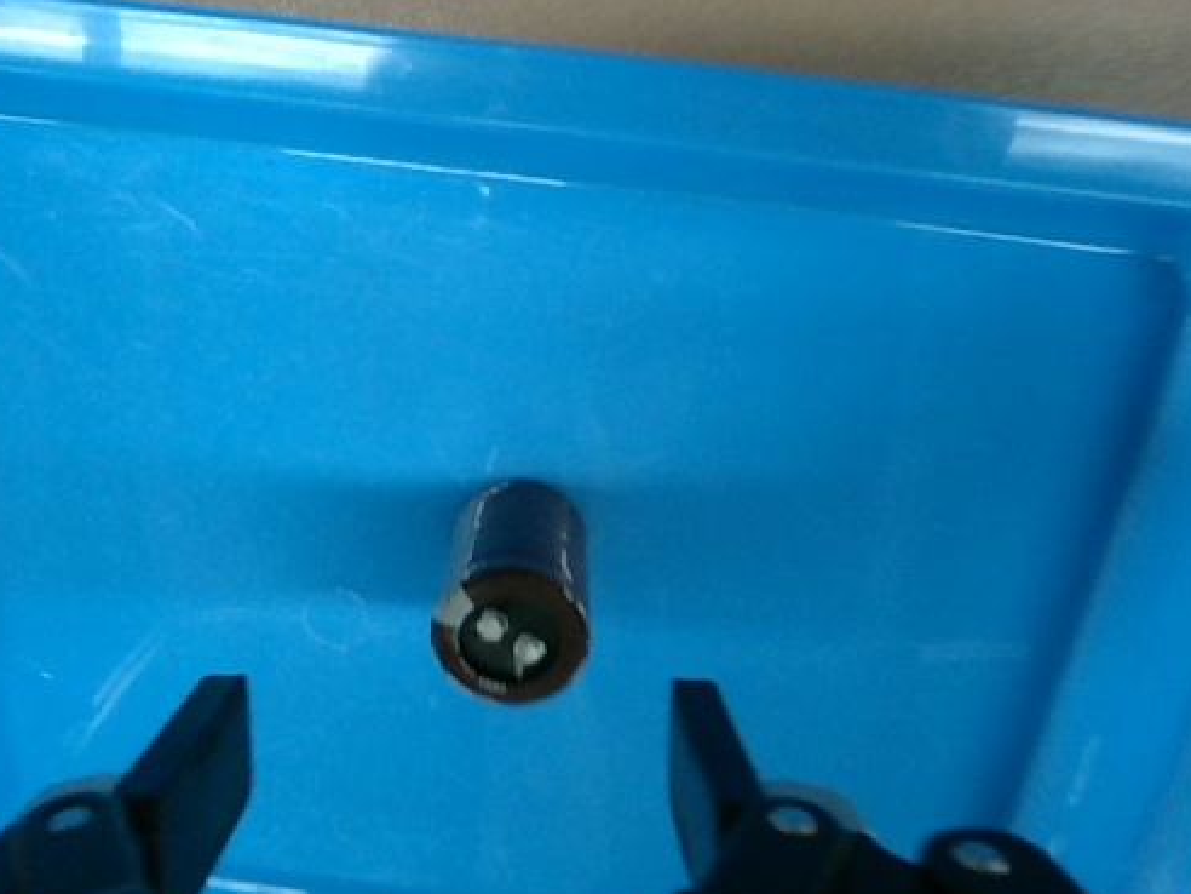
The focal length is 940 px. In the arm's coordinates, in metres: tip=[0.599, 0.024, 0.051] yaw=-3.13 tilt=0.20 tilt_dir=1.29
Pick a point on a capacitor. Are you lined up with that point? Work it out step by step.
Capacitor: pixel (514, 592)
Going straight down, the gripper lands at: (466, 699)
Error right in the image ≈ 0.009 m
Error up in the image ≈ 0.023 m
Image right, in the arm's axes = (cos(yaw), sin(yaw)) = (cos(-3.13), sin(-3.13)) = (-1.000, -0.012)
Image up, in the arm's axes = (-sin(yaw), cos(yaw)) = (0.012, -1.000)
Move = error right * image right + error up * image up = 0.009 * (-1.000, -0.012) + 0.023 * (0.012, -1.000) = (-0.009, -0.023) m
New position = tip + move = (0.599, 0.024) + (-0.009, -0.023) = (0.590, 0.001) m
Distance to move = sqrt((-0.009)^2 + (-0.023)^2) = 0.025 m
Lined up (within 0.02 m)? 0.025 >= 0.02, so no
